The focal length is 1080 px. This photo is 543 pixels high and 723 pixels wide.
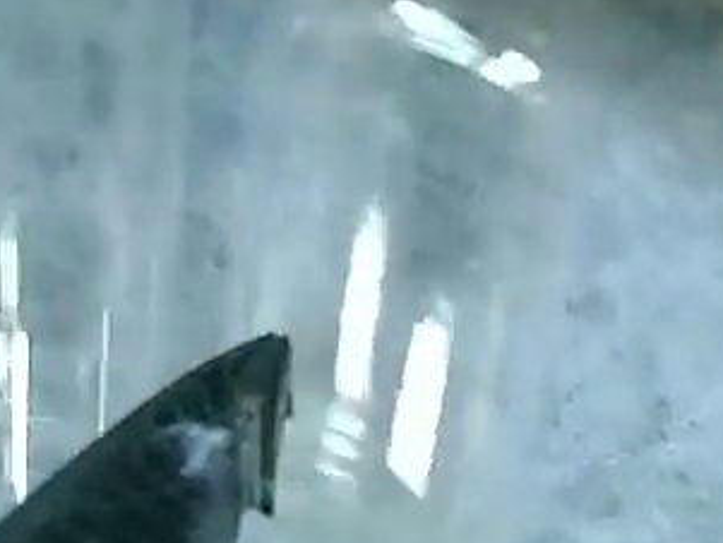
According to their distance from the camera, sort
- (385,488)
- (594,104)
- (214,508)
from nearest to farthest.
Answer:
1. (214,508)
2. (594,104)
3. (385,488)

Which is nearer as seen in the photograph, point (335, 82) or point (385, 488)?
point (335, 82)

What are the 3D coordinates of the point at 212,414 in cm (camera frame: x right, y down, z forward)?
(-1.4, 1.4, 10.8)

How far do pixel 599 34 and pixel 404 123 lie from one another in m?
0.027

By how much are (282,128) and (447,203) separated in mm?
24

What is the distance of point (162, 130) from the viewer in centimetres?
14.3

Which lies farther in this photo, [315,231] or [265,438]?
[315,231]

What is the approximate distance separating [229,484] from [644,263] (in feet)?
0.229

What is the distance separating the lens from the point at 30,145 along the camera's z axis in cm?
14.5

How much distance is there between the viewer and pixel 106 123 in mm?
143

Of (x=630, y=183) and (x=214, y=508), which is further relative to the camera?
(x=630, y=183)

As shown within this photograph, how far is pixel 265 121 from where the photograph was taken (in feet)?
0.464

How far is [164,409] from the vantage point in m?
0.108

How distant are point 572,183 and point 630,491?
1.98 inches

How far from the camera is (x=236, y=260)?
151mm

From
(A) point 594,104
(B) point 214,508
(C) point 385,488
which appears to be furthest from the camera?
(C) point 385,488

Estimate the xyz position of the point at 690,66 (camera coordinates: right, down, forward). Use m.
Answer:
(0.042, -0.026, 0.135)

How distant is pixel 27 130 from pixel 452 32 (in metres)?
0.058

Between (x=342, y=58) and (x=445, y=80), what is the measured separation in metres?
0.014

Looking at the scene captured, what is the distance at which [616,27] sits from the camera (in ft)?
0.436

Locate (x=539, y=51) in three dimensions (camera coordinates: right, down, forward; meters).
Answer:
(0.023, -0.028, 0.135)

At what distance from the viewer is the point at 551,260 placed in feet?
0.485

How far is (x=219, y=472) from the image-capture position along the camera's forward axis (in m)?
0.104
